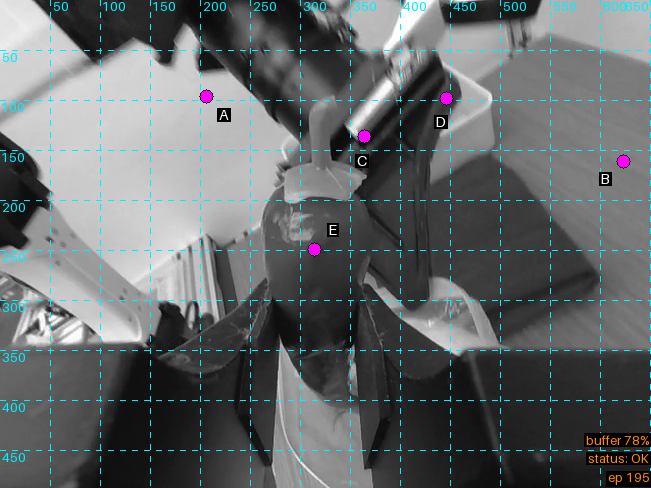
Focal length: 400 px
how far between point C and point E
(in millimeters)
105 mm
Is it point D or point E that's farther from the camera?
point D
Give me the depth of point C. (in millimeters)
189 mm
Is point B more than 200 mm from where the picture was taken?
yes
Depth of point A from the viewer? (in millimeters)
660 mm
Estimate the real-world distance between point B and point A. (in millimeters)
609 mm
